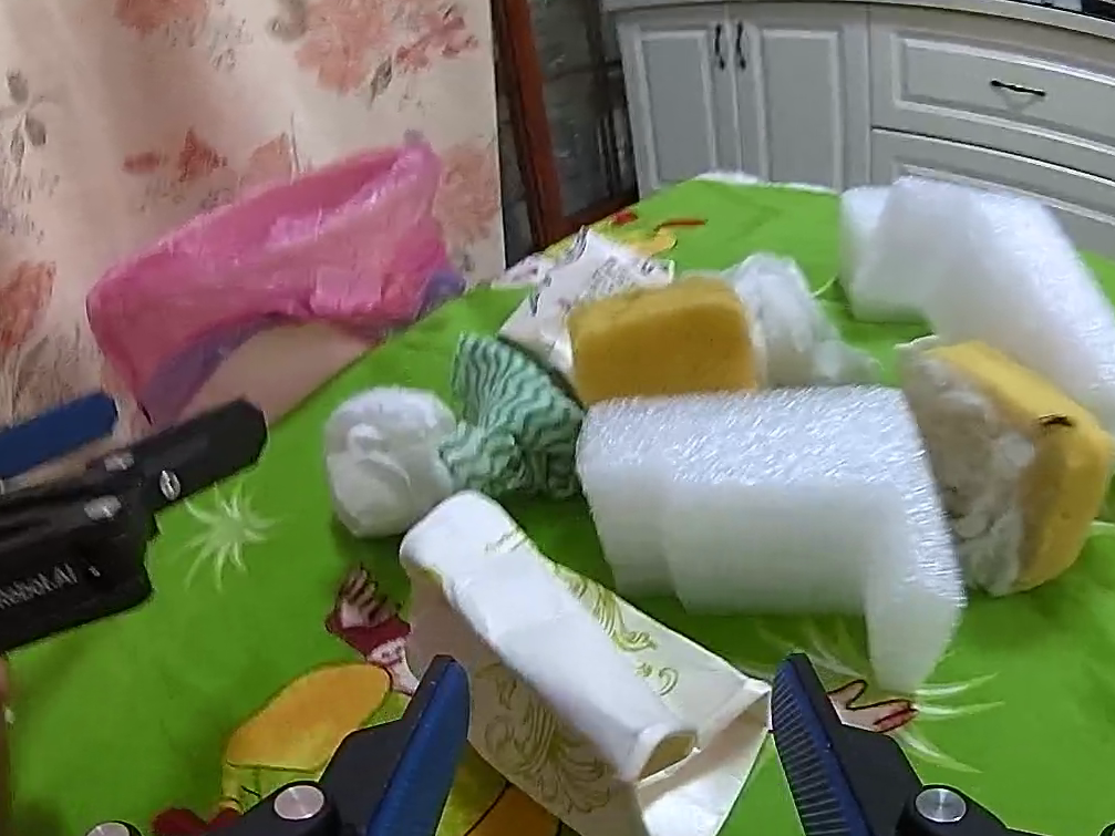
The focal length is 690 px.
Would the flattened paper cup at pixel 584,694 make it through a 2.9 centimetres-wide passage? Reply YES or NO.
NO
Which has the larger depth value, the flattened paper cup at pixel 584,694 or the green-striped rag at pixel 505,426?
green-striped rag
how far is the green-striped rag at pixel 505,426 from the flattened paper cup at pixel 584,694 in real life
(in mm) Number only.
112
